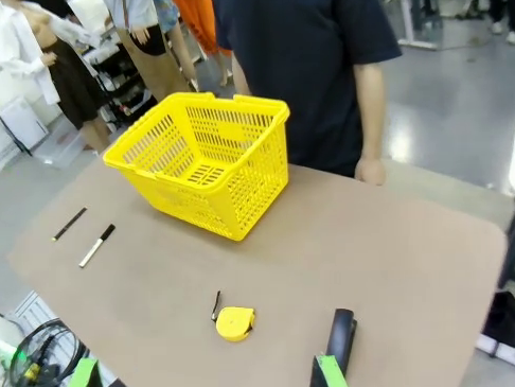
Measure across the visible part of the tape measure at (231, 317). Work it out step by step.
Actual size ≈ 5.7 cm
Edges: (221, 336), (237, 307)
Apparent size = √((237 - 221)² + (336 - 307)²) = 33 px
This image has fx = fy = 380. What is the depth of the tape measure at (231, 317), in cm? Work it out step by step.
Distance = focal length × actual size / apparent size = 380 × 5.7 / 33 = 65.6 cm
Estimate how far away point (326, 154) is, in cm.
95.2
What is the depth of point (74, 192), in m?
1.169
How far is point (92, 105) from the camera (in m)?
2.309
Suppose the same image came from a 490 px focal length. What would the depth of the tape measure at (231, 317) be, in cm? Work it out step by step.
Distance = focal length × actual size / apparent size = 490 × 5.7 / 33 = 84.6 cm
